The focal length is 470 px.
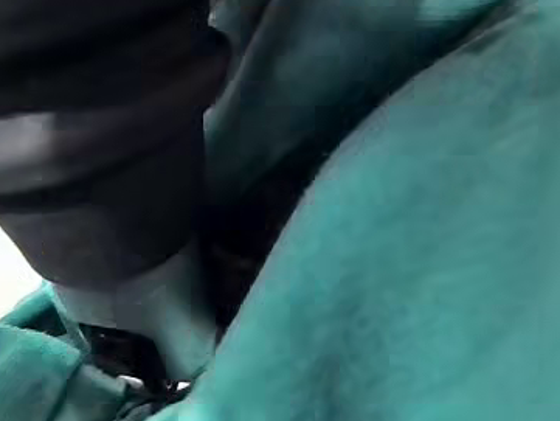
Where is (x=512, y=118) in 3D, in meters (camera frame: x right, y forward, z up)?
(0.029, 0.062, 0.012)

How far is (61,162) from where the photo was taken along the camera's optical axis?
0.173 feet

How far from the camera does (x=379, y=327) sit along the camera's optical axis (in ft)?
0.192

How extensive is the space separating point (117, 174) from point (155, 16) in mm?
20

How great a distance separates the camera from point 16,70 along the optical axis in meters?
0.047

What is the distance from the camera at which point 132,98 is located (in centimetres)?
5.3

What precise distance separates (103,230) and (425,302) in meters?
0.042

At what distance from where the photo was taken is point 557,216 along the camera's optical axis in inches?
2.27

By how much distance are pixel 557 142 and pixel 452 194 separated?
14 mm

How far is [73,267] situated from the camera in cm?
6.5

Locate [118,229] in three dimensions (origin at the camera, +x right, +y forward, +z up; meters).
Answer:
(-0.022, 0.062, -0.003)

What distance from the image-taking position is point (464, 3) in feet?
0.219

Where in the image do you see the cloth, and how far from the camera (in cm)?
(487, 275), 5.8 cm

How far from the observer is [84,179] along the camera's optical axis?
0.057 meters
